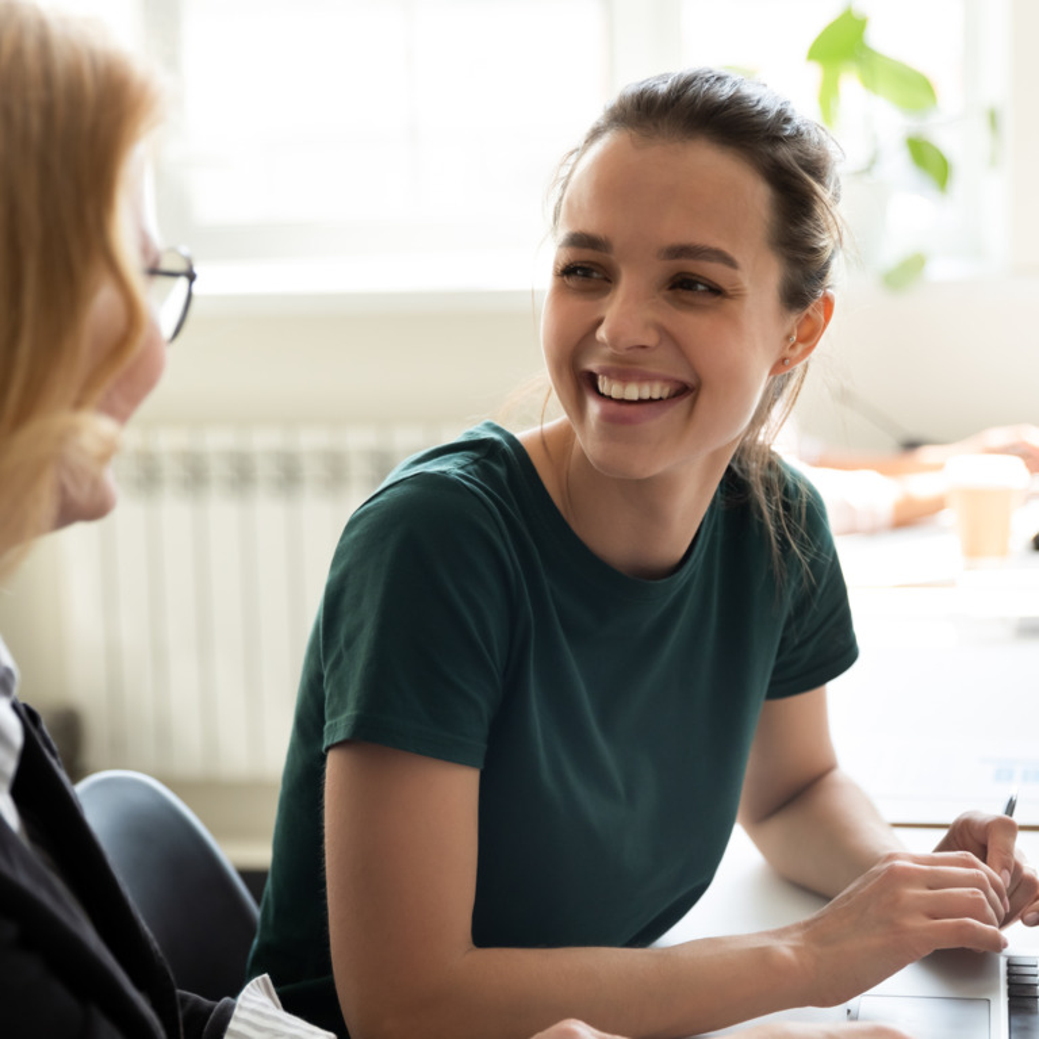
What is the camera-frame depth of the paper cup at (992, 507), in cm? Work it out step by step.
Edges: (987, 453), (987, 559)
Actual size across the view ~ 13.8 cm
Size in pixels = 559 - 453 = 106 px
Focal length ~ 1390 px
Depth = focal length * actual size / size in pixels = 1390 * 13.8 / 106 = 181.0 cm
